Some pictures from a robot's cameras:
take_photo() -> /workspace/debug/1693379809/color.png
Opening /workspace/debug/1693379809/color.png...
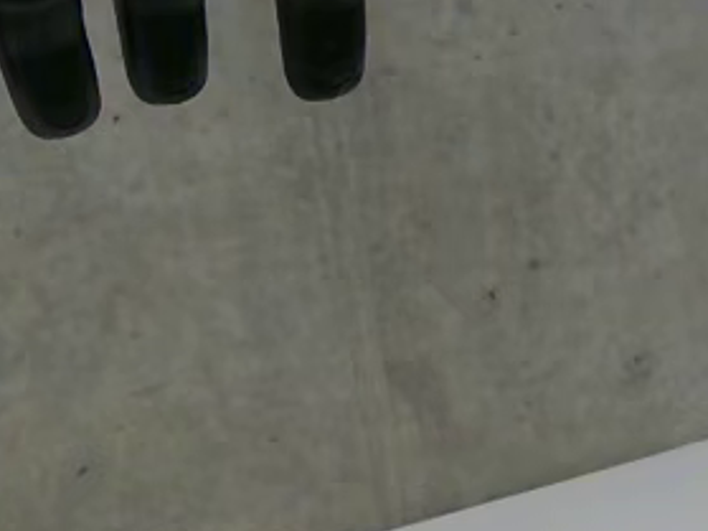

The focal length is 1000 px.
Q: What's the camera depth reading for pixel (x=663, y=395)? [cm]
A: Around 78.0 centimeters
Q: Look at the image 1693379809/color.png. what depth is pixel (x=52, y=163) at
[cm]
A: Around 63.6 centimeters
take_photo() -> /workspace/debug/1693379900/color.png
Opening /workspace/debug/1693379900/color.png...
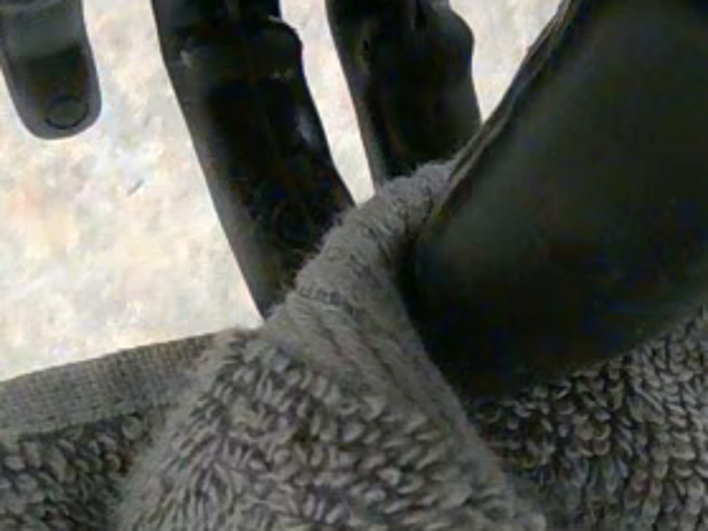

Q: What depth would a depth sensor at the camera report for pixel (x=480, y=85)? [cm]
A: Around 62.9 centimeters
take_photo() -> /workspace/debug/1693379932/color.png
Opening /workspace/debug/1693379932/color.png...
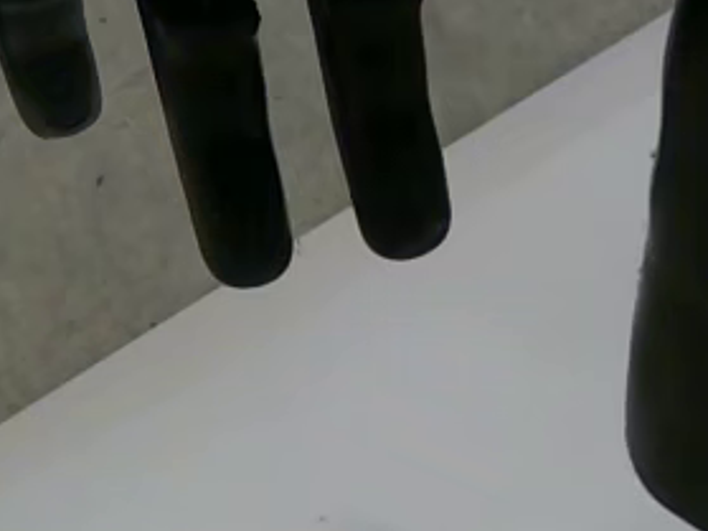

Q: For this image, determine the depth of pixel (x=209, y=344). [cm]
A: Around 57.9 centimeters
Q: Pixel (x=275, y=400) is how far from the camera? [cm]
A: Around 45.4 centimeters
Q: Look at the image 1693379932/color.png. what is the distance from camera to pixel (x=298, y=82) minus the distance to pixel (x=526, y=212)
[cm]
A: Around 17.1 centimeters
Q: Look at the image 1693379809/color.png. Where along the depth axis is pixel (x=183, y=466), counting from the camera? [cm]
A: Around 67.1 centimeters
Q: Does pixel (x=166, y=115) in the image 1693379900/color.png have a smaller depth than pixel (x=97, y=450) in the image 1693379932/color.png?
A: No
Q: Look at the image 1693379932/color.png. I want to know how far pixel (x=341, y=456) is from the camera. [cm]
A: Around 37.3 centimeters
